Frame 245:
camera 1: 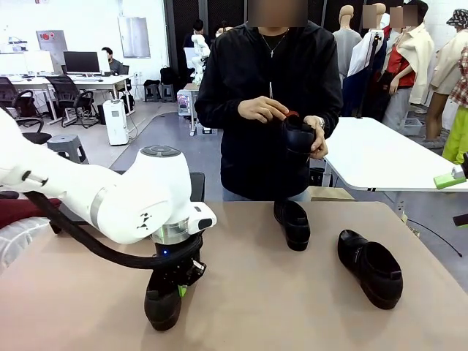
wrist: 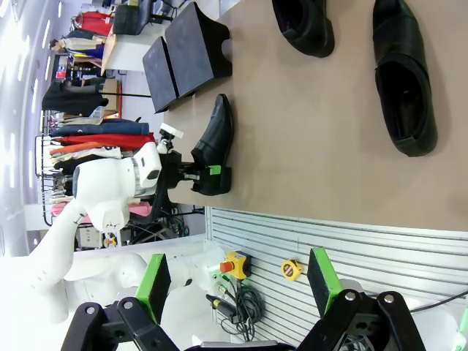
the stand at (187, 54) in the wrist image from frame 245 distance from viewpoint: 29 inches.
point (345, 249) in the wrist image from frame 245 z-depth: 23 inches.
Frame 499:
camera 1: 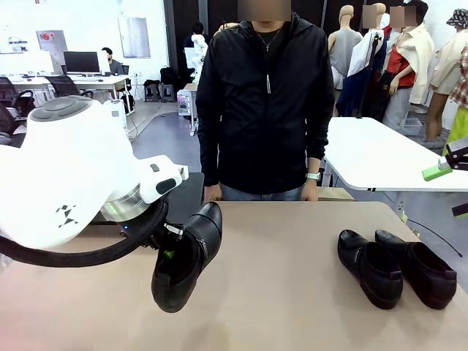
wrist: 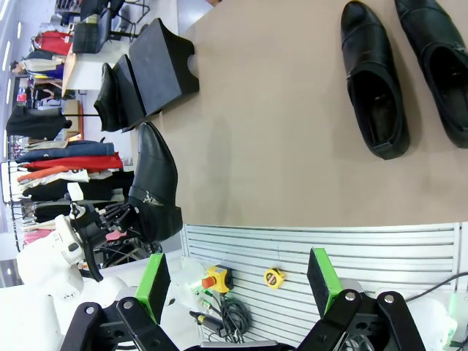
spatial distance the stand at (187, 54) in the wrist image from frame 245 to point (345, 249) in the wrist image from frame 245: 27 inches.
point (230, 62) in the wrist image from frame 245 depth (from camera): 27 inches.
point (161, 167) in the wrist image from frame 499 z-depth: 21 inches.
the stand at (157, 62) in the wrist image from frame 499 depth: 27 inches.
